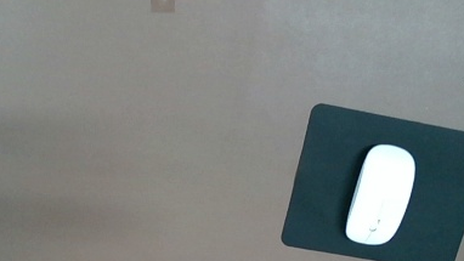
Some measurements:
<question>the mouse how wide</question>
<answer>roughly 60 mm</answer>
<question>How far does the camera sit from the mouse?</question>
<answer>roughly 499 mm</answer>
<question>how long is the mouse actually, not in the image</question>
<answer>roughly 111 mm</answer>
